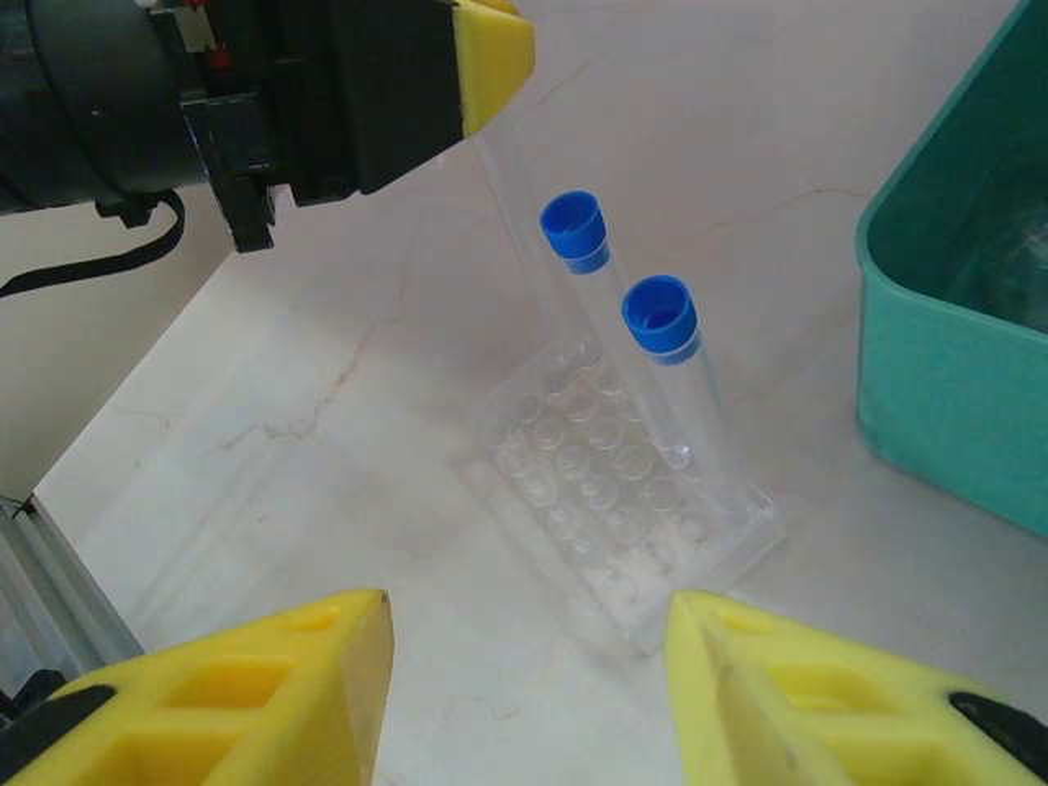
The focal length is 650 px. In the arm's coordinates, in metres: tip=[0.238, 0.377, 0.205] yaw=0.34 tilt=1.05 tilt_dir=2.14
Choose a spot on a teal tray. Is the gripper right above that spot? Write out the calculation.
Teal tray: pixel (952, 375)
Where the gripper would land: (709, 716)
Error right in the picture: about 0.090 m
Error up in the picture: about 0.078 m
Picture right, in the arm's axes = (cos(yaw), sin(yaw)) = (cos(0.34), sin(0.34)) = (0.943, 0.333)
Picture up, in the arm's axes = (-sin(yaw), cos(yaw)) = (-0.333, 0.943)
Move = error right * picture right + error up * picture up = 0.090 * (0.943, 0.333) + 0.078 * (-0.333, 0.943) = (0.059, 0.104) m
New position = tip + move = (0.238, 0.377) + (0.059, 0.104) = (0.297, 0.481) m
Length of the move = sqrt(0.059^2 + 0.104^2) = 0.120 m
Lined up (within 0.02 m)? 0.120 >= 0.02, so no
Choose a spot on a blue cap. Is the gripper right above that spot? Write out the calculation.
Blue cap: pixel (573, 221)
Where the gripper would land: (709, 716)
Error right in the picture: about 0.000 m
Error up in the picture: about 0.109 m
Picture right, in the arm's axes = (cos(yaw), sin(yaw)) = (cos(0.34), sin(0.34)) = (0.943, 0.333)
Picture up, in the arm's axes = (-sin(yaw), cos(yaw)) = (-0.333, 0.943)
Move = error right * picture right + error up * picture up = 0.000 * (0.943, 0.333) + 0.109 * (-0.333, 0.943) = (-0.036, 0.103) m
New position = tip + move = (0.238, 0.377) + (-0.036, 0.103) = (0.202, 0.480) m
Length of the move = sqrt((-0.036)^2 + 0.103^2) = 0.109 m
Lined up (within 0.02 m)? 0.109 >= 0.02, so no
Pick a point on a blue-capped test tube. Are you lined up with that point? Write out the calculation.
Blue-capped test tube: pixel (660, 315)
Where the gripper would land: (709, 716)
Error right in the picture: about 0.020 m, ignoring height (the point only appears left of the landing spot because of the viewpoint)
Error up in the picture: about 0.072 m
Picture right, in the arm's axes = (cos(yaw), sin(yaw)) = (cos(0.34), sin(0.34)) = (0.943, 0.333)
Picture up, in the arm's axes = (-sin(yaw), cos(yaw)) = (-0.333, 0.943)
Move = error right * picture right + error up * picture up = 0.020 * (0.943, 0.333) + 0.072 * (-0.333, 0.943) = (-0.005, 0.075) m
New position = tip + move = (0.238, 0.377) + (-0.005, 0.075) = (0.233, 0.452) m
Length of the move = sqrt((-0.005)^2 + 0.075^2) = 0.075 m
Lined up (within 0.02 m)? 0.075 >= 0.02, so no
